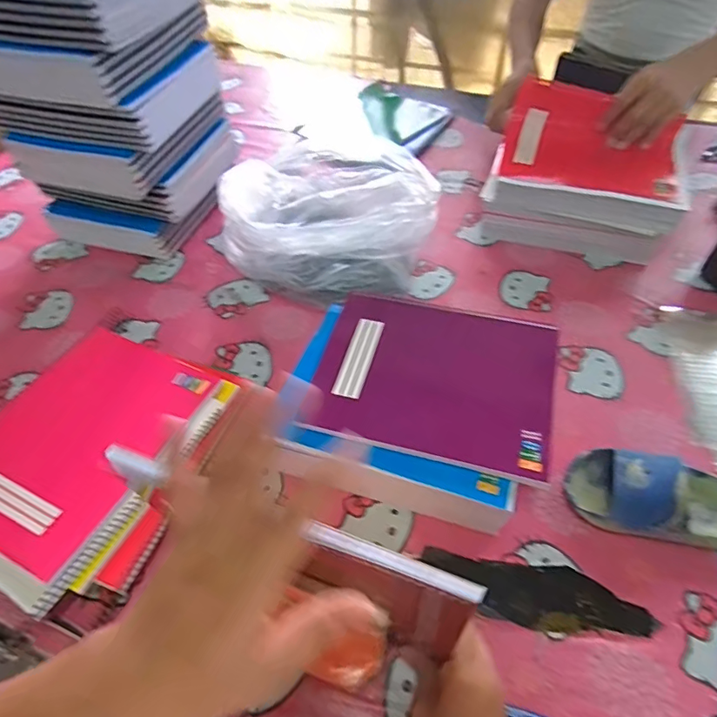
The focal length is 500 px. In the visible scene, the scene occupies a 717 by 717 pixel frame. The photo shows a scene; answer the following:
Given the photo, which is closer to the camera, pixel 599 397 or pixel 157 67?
pixel 599 397

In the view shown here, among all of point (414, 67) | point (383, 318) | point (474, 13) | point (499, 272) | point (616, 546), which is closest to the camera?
point (616, 546)

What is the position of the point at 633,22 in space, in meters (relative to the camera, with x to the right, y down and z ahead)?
(0.549, -0.673, 1.003)

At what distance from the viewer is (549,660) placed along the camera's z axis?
425mm

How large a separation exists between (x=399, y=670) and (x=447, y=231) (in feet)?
2.08

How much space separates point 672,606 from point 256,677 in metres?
0.41

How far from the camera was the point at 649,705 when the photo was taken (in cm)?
40.3

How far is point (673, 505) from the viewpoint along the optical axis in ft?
1.51

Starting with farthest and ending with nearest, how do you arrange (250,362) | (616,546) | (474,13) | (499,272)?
(474,13)
(499,272)
(250,362)
(616,546)

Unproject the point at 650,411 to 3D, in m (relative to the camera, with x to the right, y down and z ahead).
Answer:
(0.342, 0.062, 0.587)

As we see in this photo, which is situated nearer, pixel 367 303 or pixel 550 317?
pixel 367 303

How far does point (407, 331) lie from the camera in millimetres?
577

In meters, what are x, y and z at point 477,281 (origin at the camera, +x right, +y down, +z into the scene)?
(0.178, -0.115, 0.751)

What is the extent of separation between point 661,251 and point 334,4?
1619mm

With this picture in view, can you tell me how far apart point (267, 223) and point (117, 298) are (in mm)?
268

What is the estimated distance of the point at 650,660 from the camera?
0.42m

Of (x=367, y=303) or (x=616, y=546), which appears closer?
(x=616, y=546)

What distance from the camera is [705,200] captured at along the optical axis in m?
0.85

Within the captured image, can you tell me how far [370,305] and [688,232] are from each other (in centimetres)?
56.4

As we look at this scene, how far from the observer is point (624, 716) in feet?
1.31

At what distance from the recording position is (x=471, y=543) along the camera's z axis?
0.49 m

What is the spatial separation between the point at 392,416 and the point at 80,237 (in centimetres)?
63.2

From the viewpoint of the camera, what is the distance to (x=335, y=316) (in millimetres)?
605
